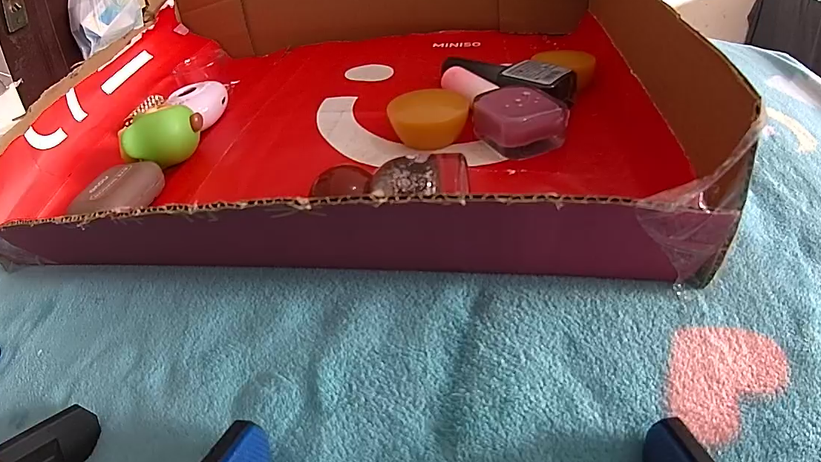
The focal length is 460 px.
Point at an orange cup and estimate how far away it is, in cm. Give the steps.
Location: (428, 118)
Endpoints: (388, 119), (467, 119)
Span in pixels = 467 - 388 = 79 px
Physical span ≈ 3.5 cm
Distance from the camera = focal length · physical span / span in pixels = 460 · 3.5 / 79 = 20.4 cm
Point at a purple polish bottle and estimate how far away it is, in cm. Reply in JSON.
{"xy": [521, 122], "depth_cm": 18.0}
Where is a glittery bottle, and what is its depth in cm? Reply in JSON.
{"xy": [421, 175], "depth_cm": 14.2}
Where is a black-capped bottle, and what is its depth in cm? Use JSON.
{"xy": [514, 75], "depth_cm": 21.0}
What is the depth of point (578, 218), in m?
0.114
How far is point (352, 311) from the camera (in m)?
0.144
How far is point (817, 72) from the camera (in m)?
0.825
